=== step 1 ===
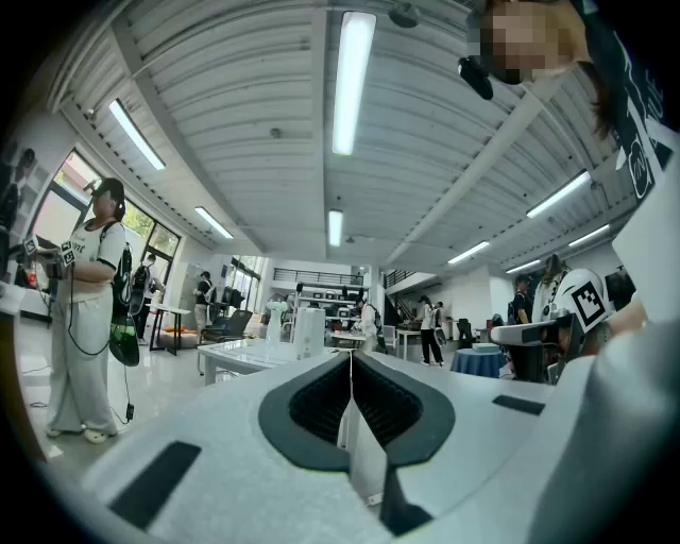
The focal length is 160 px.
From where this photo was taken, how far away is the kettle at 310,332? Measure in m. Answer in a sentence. Its depth is about 0.62 meters.
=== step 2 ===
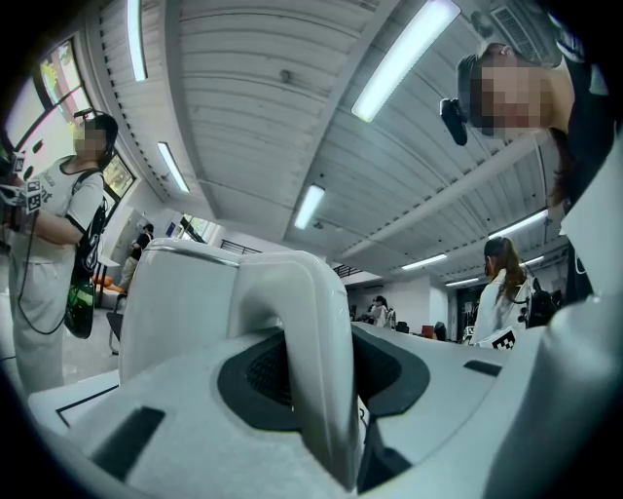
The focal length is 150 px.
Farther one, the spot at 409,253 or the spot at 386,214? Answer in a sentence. The more distant is the spot at 409,253.
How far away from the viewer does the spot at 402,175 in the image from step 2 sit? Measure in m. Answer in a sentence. It's about 1.74 meters away.
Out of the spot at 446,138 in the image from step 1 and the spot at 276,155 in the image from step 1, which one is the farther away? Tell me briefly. Farther: the spot at 276,155 in the image from step 1
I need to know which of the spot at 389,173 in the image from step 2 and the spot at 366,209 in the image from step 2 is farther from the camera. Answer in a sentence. I'd go with the spot at 366,209 in the image from step 2.
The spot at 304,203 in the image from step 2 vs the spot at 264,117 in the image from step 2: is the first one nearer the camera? no
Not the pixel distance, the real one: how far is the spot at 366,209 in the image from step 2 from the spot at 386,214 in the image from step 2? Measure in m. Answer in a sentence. That's roughly 0.41 meters.
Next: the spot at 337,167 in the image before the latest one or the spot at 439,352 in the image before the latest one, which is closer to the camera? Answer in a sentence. I'd say the spot at 337,167 in the image before the latest one.
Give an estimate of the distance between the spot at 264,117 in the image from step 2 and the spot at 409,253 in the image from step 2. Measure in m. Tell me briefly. About 4.17 meters apart.
